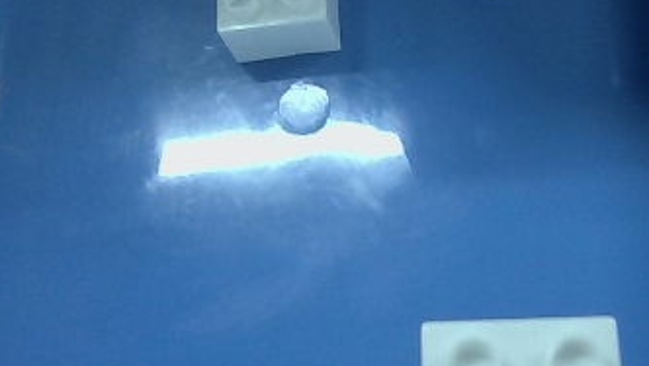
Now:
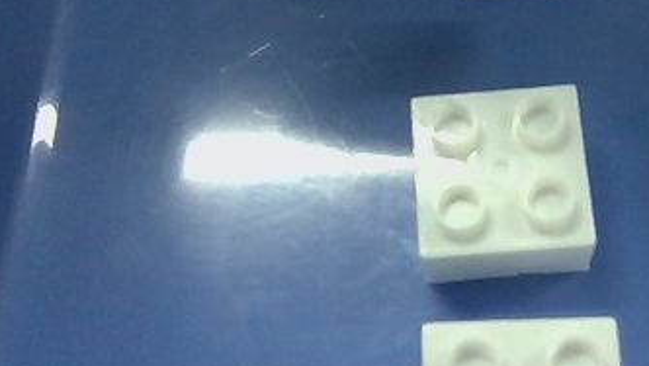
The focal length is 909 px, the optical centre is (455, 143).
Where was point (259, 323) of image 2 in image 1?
[132, 93]
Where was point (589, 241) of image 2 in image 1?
[319, 14]
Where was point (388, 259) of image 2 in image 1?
[214, 50]
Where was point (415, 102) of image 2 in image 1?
out of view
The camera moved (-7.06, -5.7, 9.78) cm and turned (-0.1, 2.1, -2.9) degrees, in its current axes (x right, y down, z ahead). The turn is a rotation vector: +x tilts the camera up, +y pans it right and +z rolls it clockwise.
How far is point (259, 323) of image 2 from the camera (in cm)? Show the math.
Match in image 1: (132, 93)
Lens distortion: small
With the camera's turn undone = (132, 93) rotated by (0.1, -2.1, 2.9) degrees = (97, 73)
Parallax in y = 73 - 323 = -250 px
Pixels from centre = 73 - 143 = -70 px
Depth = (focal length * move down - pixels from centre * move ahead) / parallax = (909 * (-5.7) - (-70) * 9.78) / (-250) = (-5181.3 - (-684.6)) / (-250) = -4496.7 / (-250) = 18.0 cm
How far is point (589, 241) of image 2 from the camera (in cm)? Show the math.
Match in image 1: (319, 14)
Lens distortion: small
With the camera's turn undone = (319, 14) rotated by (0.1, -2.1, 2.9) degrees = (292, 4)
Parallax in x = 292 - 589 = -297 px
Pixels from centre = 292 - 455 = -163 px
Depth = (focal length * move right - pixels from centre * move ahead) / parallax = (909 * (-7.06) - (-163) * 9.78) / (-297) = (-6417.54 - (-1594.14)) / (-297) = -4823.4 / (-297) = 16.2 cm
